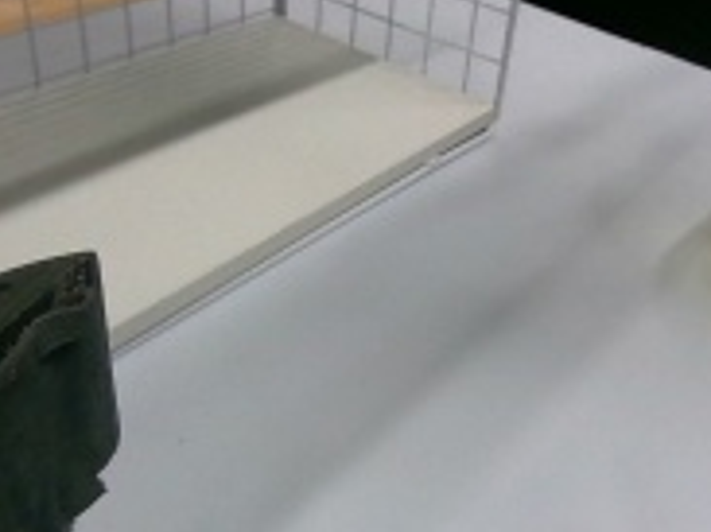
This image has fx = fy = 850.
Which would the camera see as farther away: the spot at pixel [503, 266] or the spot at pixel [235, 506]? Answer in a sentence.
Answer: The spot at pixel [503, 266] is deeper.
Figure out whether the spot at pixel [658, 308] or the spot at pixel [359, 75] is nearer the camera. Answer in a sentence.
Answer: I'd say the spot at pixel [658, 308].
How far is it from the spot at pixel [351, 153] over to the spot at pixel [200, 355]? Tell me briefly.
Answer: Around 5.1 inches.
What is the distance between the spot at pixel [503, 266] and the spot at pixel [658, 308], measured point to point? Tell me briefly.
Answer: Roughly 2.5 inches in a straight line.
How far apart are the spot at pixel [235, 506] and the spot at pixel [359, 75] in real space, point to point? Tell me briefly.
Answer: approx 10.3 inches
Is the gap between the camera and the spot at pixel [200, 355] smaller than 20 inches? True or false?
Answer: true
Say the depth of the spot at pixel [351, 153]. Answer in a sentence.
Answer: It's 14.9 inches away.
